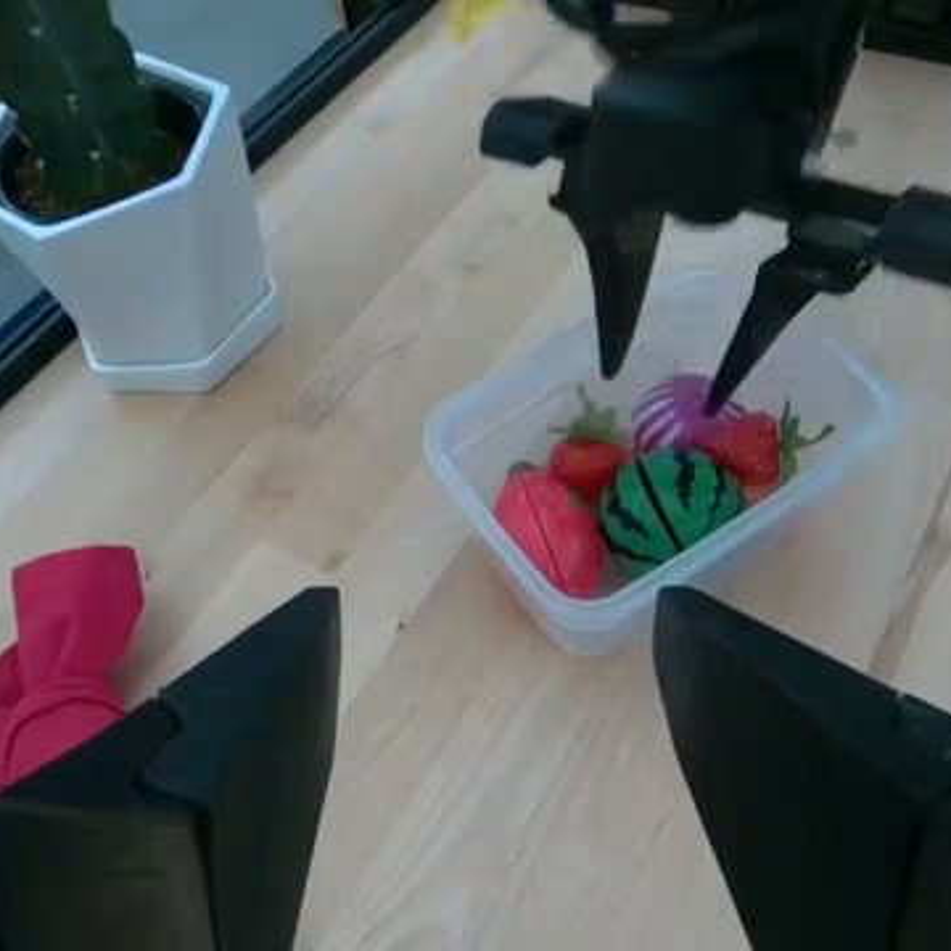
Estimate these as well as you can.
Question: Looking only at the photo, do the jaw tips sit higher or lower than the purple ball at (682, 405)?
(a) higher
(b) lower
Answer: b

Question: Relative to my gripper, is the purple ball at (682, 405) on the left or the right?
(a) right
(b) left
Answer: a

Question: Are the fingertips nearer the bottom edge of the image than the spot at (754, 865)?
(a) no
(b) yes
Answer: a

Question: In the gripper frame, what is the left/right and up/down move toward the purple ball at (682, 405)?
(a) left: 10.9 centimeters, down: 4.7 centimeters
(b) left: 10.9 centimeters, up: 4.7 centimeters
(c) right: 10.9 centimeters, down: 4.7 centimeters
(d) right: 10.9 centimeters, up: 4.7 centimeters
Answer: c

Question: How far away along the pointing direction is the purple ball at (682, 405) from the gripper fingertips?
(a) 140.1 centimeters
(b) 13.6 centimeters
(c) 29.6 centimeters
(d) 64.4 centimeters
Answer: c

